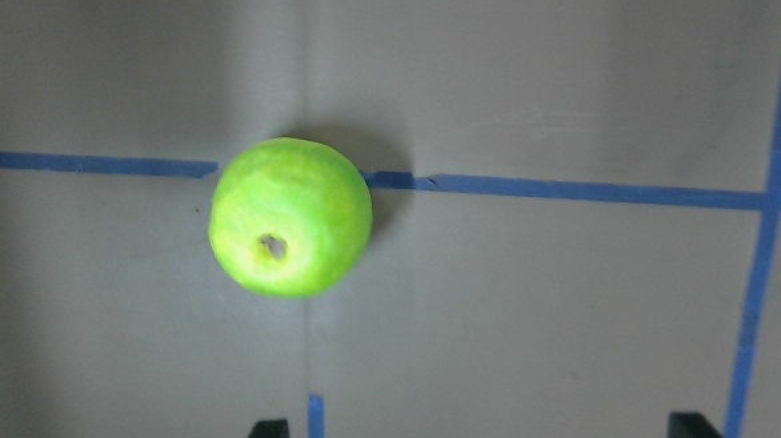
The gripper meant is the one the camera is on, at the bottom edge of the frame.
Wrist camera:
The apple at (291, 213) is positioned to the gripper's left.
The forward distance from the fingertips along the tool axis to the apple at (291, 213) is 13 centimeters.
